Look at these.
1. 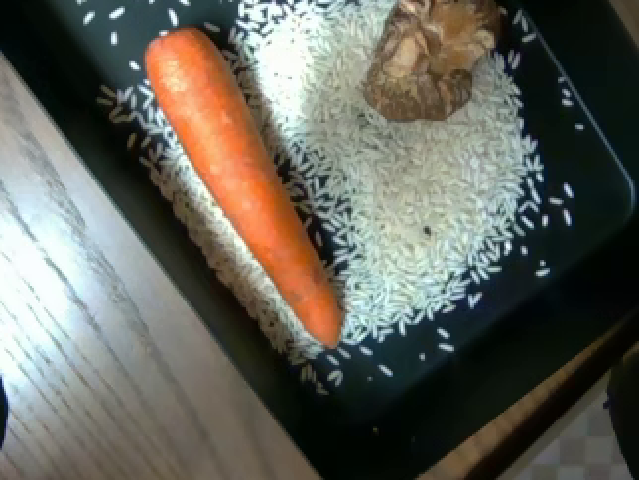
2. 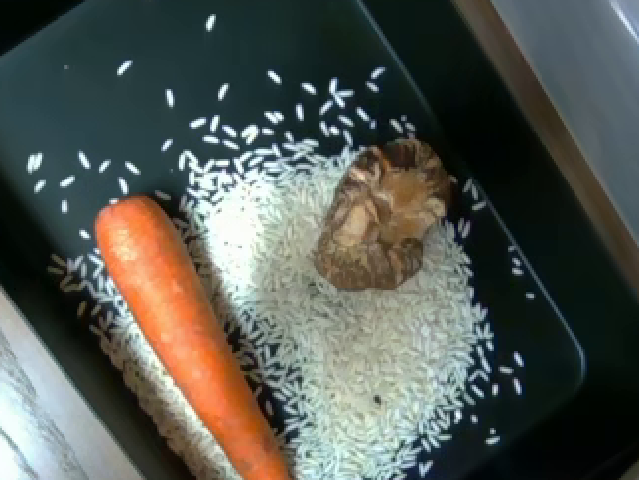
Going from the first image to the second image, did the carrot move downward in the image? yes
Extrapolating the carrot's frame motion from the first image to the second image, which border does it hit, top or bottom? bottom
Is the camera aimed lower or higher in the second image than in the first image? higher
